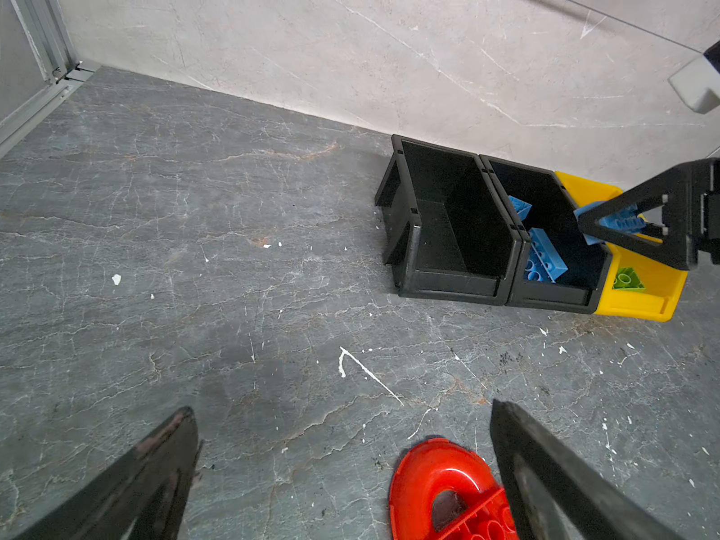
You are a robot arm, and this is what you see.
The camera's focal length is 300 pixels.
Give me the depth of the surface at <315, 480>. Measure in metres. roughly 0.218 meters
Checking: how far is the surface at <182, 316> from my camera right now (metres)? roughly 0.252 meters
For the surface at <127, 184> and the surface at <248, 491>, whose distance to the camera is larger? the surface at <127, 184>
How much farther from the camera is the surface at <644, 277> than the surface at <297, 457> (metres)? roughly 0.193 meters
Need depth of the surface at <532, 91> from the camera. Measure in metres. roughly 0.519 meters
